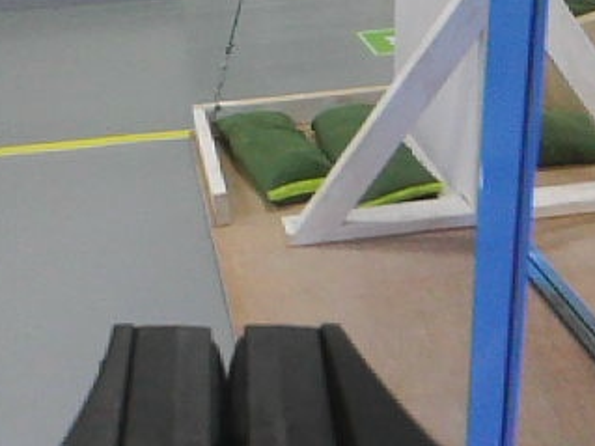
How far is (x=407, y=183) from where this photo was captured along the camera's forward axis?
81.59 inches

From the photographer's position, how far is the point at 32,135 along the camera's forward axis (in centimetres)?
254.6

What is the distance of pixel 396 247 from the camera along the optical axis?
1.94 m

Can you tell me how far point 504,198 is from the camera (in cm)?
91.5

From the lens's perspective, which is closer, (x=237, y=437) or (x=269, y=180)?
(x=237, y=437)

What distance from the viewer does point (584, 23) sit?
2247 mm

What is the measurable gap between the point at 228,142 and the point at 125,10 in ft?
5.02

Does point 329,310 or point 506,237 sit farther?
point 329,310

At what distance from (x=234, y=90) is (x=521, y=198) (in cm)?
202.4

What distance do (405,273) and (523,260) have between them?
3.061 feet

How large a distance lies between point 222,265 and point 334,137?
528 millimetres

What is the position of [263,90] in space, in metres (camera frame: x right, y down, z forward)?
(-0.100, -0.407, 2.835)

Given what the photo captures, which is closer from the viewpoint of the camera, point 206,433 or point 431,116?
point 206,433

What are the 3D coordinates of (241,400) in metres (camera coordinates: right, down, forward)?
(-0.006, 0.020, 0.106)

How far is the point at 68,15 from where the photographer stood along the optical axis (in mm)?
3589

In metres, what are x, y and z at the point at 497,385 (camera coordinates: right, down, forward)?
(0.206, 0.167, 1.006)

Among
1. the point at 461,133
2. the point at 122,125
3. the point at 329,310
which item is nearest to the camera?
the point at 329,310

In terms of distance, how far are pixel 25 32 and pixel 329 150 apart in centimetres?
168.8

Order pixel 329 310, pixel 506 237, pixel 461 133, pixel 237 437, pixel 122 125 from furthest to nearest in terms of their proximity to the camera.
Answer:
pixel 122 125
pixel 461 133
pixel 329 310
pixel 506 237
pixel 237 437

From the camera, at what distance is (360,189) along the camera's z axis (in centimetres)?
191.3

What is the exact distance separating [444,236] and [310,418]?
6.202 ft

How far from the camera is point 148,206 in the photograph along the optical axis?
7.079 feet

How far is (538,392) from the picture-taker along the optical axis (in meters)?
1.53
